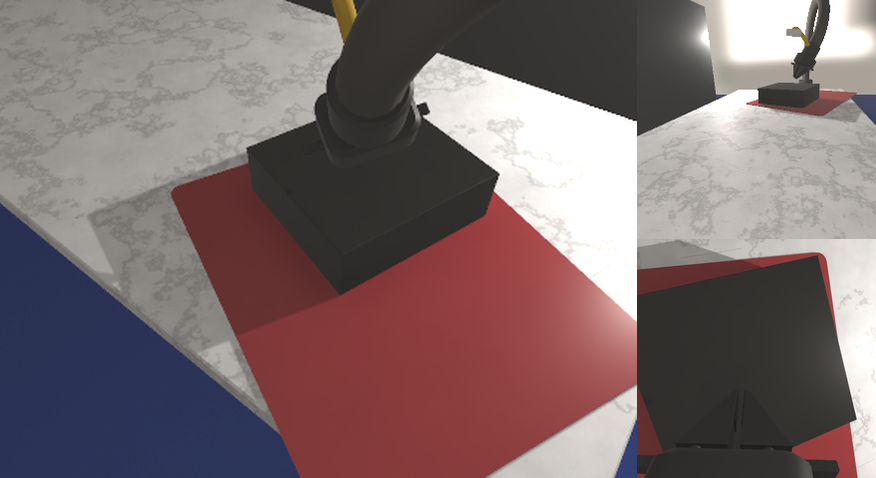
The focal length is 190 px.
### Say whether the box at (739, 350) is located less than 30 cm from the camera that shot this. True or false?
true

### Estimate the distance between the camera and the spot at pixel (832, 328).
19 cm

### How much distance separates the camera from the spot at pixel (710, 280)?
16 cm

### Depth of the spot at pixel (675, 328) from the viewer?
16 cm

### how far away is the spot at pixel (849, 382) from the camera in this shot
27 cm

